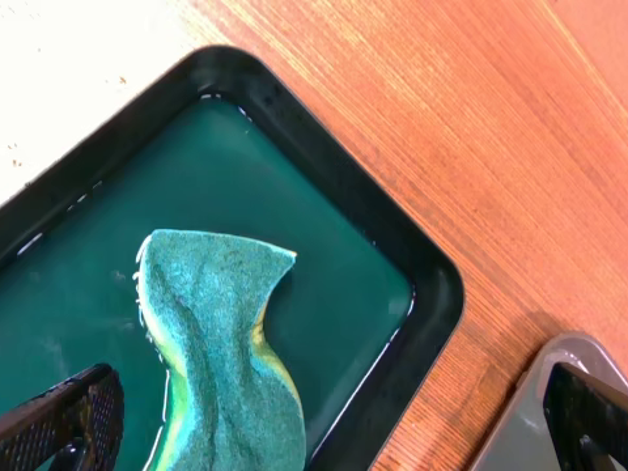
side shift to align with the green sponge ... Left by 0.054 metres
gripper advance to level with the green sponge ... 0.089 metres
